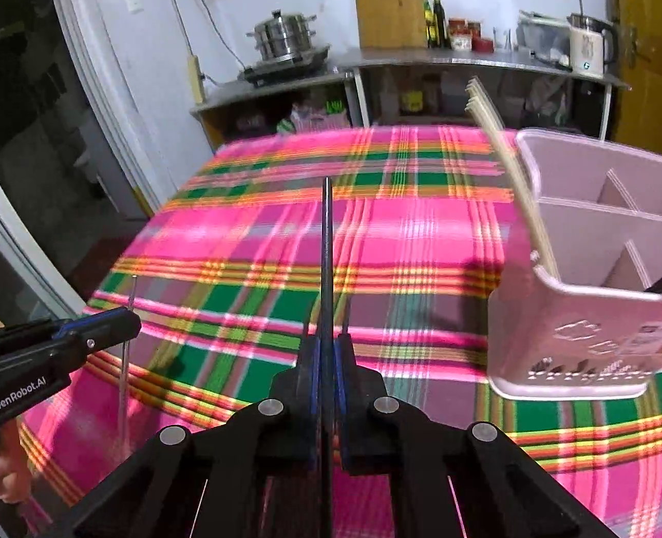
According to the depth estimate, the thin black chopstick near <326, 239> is 16.1 cm from the camera.
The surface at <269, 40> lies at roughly 105.9 cm from the camera.
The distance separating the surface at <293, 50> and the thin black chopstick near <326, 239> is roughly 130.5 cm.
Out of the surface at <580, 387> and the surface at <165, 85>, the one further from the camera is the surface at <165, 85>.
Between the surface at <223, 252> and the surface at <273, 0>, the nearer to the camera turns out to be the surface at <223, 252>.
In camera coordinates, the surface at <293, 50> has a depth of 109.0 cm.
